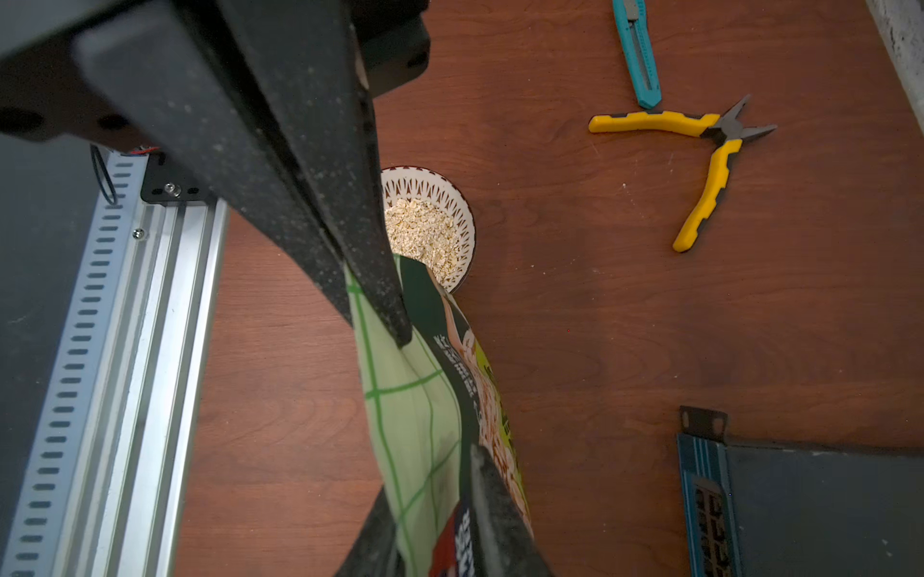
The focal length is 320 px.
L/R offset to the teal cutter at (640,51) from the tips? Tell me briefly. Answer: Just about 0.208 m to the right.
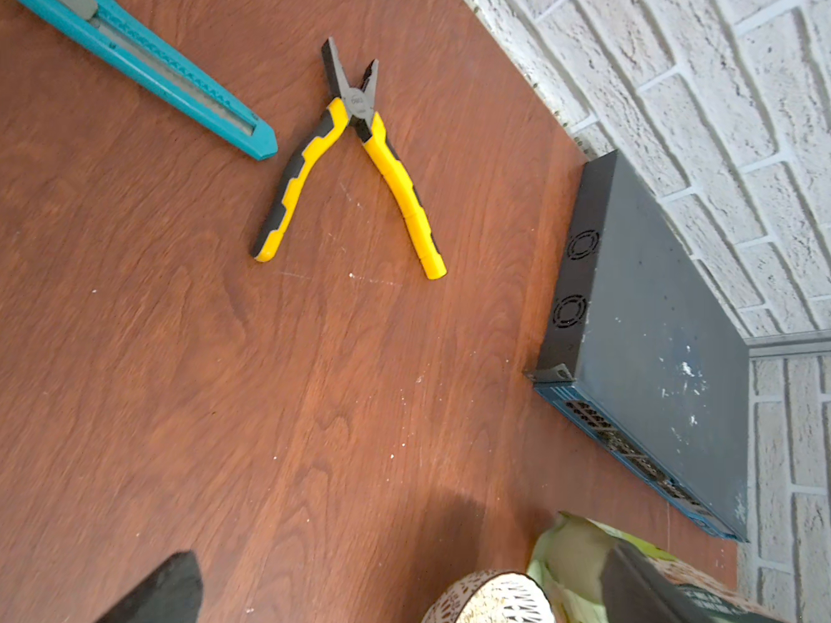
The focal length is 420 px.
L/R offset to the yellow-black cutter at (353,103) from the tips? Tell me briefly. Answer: Just about 0.036 m to the left.
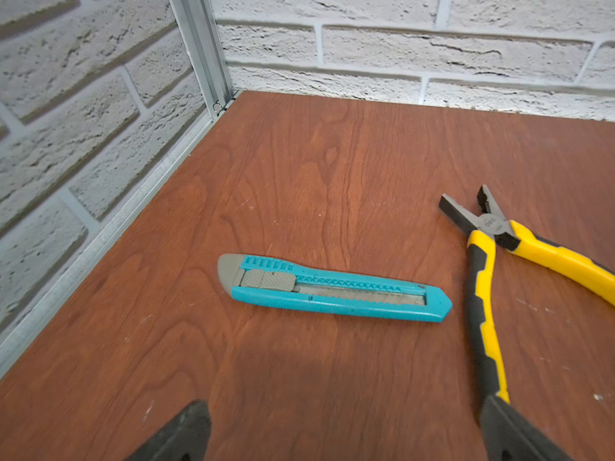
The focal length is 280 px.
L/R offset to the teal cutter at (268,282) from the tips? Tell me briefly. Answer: Just about 0.053 m to the left.
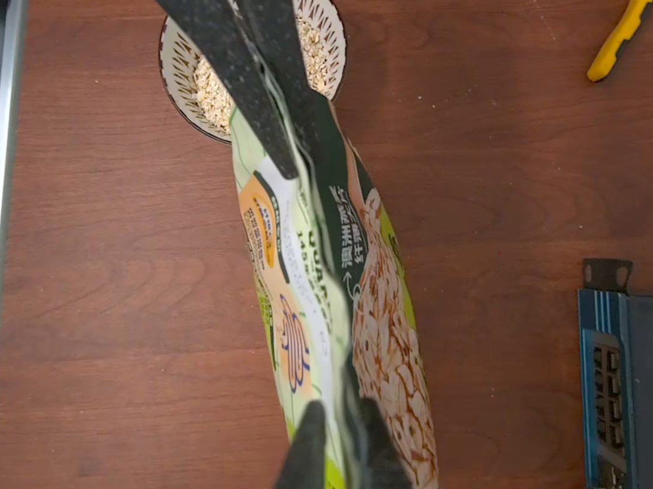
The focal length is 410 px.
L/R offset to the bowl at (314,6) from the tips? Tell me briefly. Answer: Just about 0.022 m to the left.
